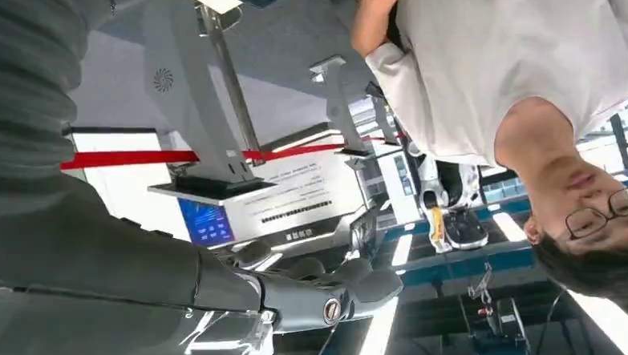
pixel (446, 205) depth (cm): 182
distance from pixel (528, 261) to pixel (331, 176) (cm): 434
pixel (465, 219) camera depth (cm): 196
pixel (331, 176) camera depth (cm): 757
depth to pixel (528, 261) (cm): 382
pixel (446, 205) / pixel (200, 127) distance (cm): 127
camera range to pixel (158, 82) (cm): 135
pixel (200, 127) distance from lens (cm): 131
